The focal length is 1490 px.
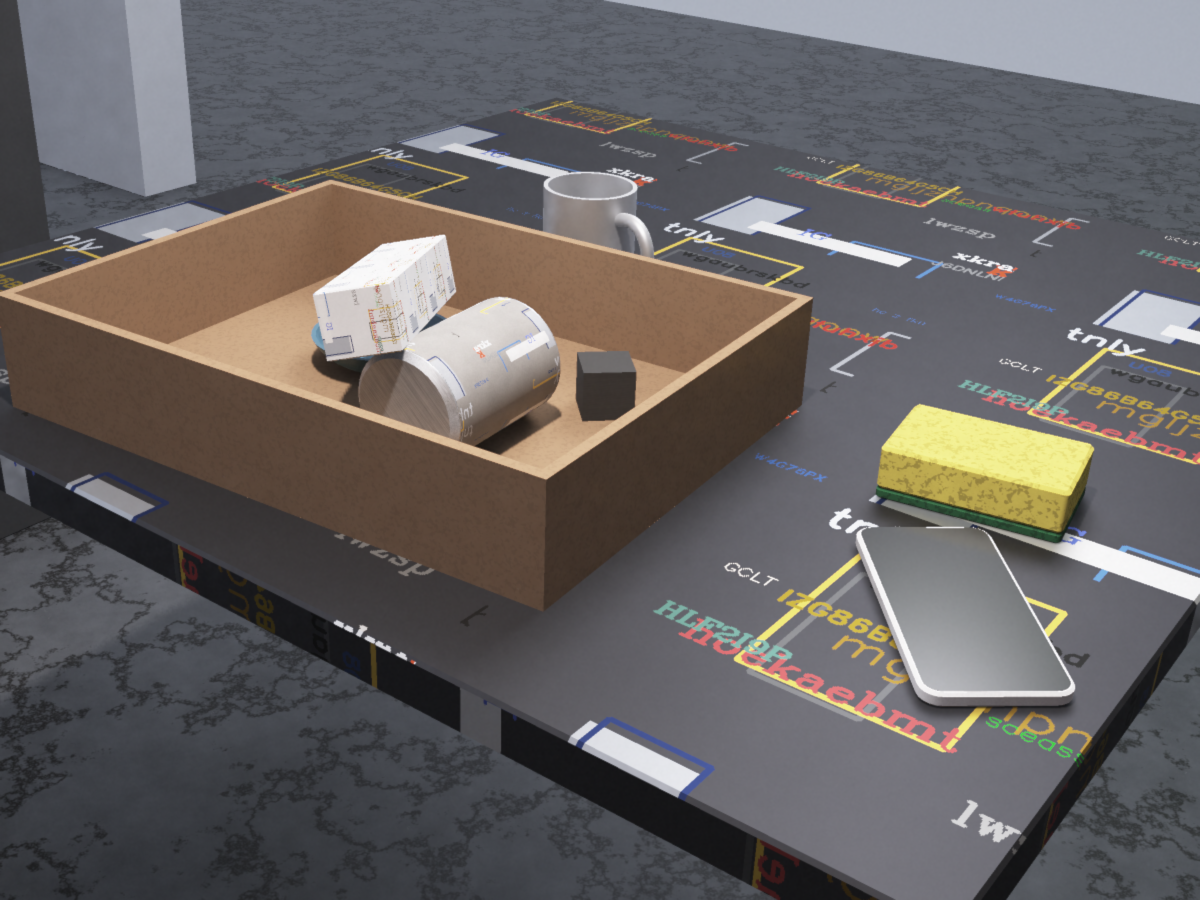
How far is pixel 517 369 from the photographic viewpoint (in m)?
0.874

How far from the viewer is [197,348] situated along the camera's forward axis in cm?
101.1

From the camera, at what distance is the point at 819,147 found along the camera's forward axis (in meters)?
4.231

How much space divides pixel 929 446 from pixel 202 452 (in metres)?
0.414

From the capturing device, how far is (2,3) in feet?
6.289

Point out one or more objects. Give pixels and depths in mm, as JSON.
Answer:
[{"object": "block", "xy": [605, 385], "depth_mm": 922}, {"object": "sponge", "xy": [985, 472], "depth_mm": 826}]

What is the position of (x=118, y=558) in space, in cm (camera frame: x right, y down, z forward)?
(-69.1, 15.6, 213.4)

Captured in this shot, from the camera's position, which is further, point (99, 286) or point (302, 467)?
point (99, 286)

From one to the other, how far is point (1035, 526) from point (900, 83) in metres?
4.413

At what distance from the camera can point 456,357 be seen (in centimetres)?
84.3

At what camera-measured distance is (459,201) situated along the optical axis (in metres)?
1.329

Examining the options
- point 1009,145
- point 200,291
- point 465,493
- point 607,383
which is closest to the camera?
point 465,493

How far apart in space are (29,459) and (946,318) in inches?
25.69

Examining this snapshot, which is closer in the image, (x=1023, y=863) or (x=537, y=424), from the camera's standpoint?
(x=1023, y=863)

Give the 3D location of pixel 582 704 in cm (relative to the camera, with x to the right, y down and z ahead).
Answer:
(-0.8, 11.6, 67.6)

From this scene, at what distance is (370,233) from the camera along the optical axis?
111.1 centimetres

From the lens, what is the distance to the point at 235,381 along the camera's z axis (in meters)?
0.805

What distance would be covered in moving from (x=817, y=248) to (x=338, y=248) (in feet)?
1.312
